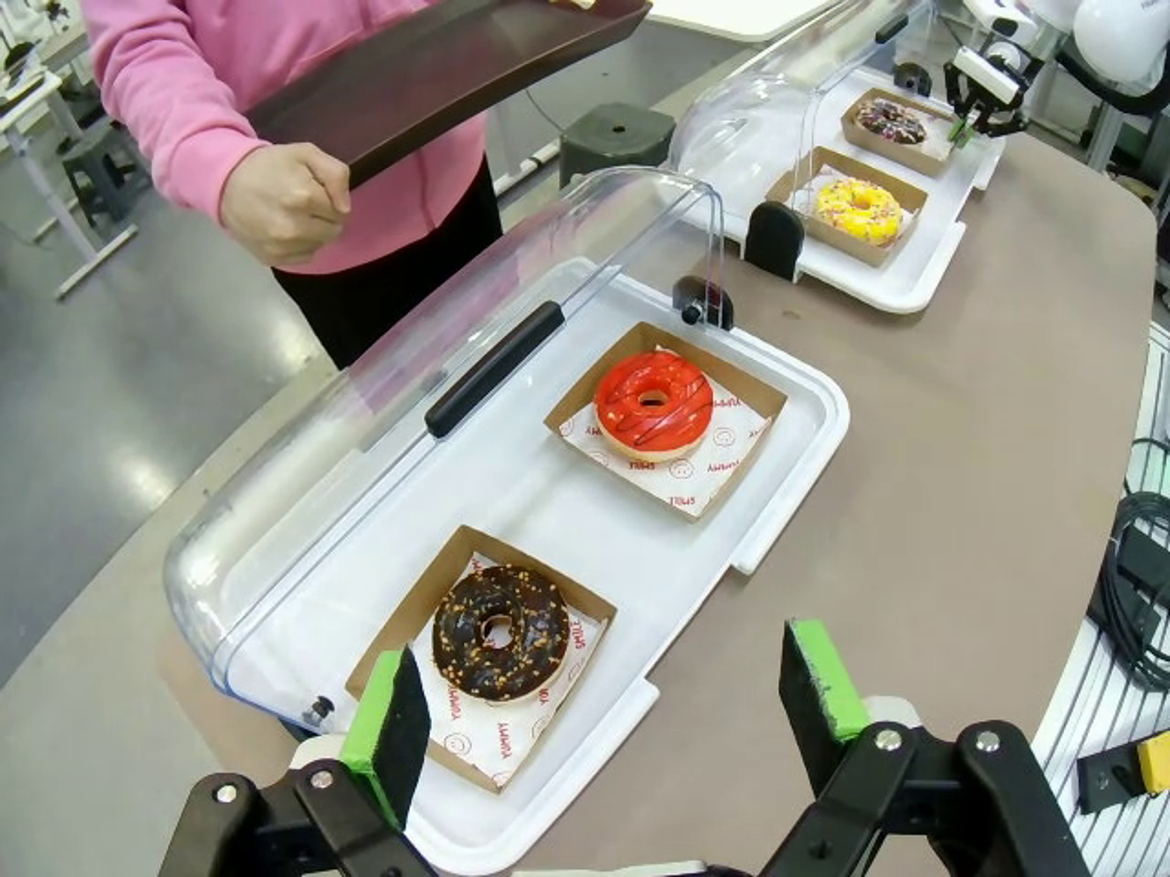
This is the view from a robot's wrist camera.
Is the chocolate donut at x=509, y=592 the wrong answer to 'which is more to the right in this image, the chocolate donut at x=509, y=592 or the yellow donut at x=860, y=209?'
A: no
B: yes
B
A guess about which side of the yellow donut at x=860, y=209 the chocolate donut at x=509, y=592 is on turned out incorrect. Which side was guessed, left or right?
A: left
B: right
B
